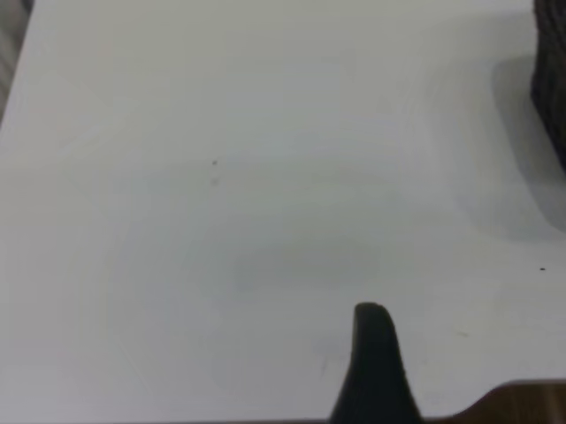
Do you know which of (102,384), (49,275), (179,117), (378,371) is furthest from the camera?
(179,117)

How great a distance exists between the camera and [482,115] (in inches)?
20.54

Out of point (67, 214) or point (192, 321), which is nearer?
point (192, 321)

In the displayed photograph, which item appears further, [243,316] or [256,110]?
[256,110]

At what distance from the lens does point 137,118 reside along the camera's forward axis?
0.535 metres

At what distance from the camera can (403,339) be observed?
428mm

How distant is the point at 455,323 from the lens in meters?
0.432

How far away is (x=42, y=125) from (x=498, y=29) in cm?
47.2

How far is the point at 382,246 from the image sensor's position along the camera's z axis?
1.523 feet

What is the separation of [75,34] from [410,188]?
1.286 feet

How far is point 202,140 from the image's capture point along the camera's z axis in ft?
1.711

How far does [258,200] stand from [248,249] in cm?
4.9

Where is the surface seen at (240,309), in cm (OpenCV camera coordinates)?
(-3.9, 7.5, 44.4)

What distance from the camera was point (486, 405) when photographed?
404 millimetres

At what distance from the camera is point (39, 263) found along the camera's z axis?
470 millimetres

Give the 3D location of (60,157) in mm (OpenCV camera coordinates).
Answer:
(-217, -58, 518)

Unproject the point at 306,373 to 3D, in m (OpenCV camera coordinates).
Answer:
(0.013, 0.120, 0.419)

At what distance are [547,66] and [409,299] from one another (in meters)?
0.231

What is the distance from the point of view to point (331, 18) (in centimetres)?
58.6

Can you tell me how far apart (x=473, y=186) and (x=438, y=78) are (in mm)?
127

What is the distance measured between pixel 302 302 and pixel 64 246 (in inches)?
8.43

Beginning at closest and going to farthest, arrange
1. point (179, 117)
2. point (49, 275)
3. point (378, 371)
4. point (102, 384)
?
point (378, 371) → point (102, 384) → point (49, 275) → point (179, 117)

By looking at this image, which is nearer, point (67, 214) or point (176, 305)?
point (176, 305)
